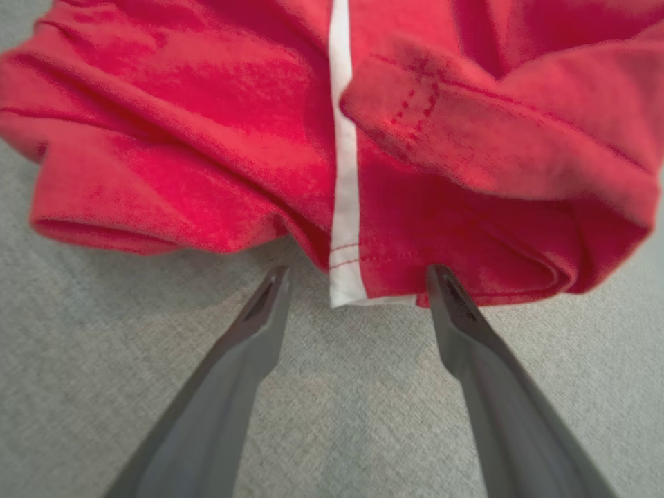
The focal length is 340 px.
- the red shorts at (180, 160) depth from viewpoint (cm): 9.8
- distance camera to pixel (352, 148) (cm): 10.1
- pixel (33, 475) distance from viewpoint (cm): 9.5
